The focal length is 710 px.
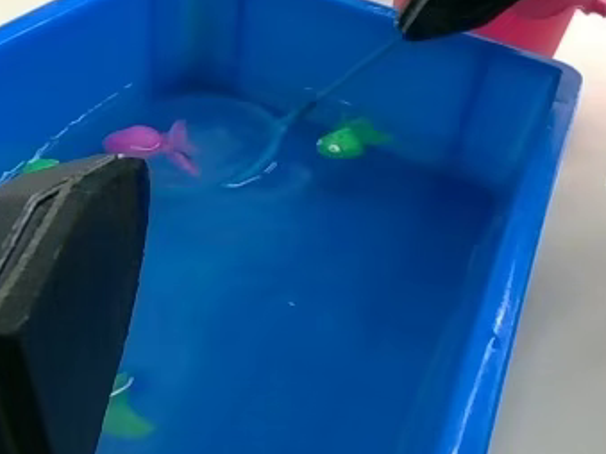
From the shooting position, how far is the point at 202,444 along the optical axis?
206 mm

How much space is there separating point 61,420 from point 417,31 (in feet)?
0.787

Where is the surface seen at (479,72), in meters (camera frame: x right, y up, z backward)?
(0.071, 0.063, -0.276)

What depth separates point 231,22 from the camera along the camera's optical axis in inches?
12.75

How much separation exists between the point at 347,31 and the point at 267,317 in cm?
13.0

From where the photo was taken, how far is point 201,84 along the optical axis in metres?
0.347

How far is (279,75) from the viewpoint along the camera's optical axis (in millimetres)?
329

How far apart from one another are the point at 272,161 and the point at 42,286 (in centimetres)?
25.5

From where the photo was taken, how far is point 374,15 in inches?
11.23

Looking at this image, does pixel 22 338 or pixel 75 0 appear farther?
pixel 75 0

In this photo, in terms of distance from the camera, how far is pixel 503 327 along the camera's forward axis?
17.1 cm

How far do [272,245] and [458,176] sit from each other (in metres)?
0.097

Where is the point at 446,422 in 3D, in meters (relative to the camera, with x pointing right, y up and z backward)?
(0.030, -0.042, -0.149)

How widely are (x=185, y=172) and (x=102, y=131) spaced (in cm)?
4.2

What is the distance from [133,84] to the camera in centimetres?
32.2

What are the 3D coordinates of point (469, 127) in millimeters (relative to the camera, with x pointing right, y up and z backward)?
(71, 43, -297)

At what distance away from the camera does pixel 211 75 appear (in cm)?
34.4

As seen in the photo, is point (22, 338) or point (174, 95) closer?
point (22, 338)

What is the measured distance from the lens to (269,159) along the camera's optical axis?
1.033 ft

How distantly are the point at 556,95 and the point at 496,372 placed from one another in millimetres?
128
